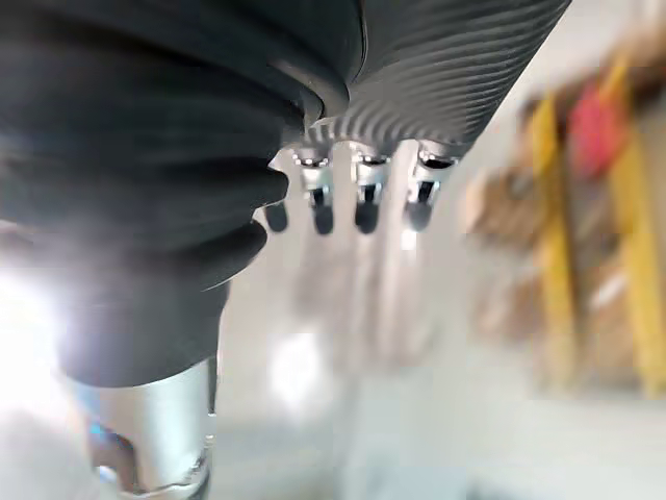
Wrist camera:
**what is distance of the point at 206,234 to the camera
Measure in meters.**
About 0.065 m

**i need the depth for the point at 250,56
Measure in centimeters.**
About 5.1 cm

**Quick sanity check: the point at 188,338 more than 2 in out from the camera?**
Yes

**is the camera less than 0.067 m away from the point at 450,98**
No

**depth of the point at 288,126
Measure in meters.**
About 0.069 m

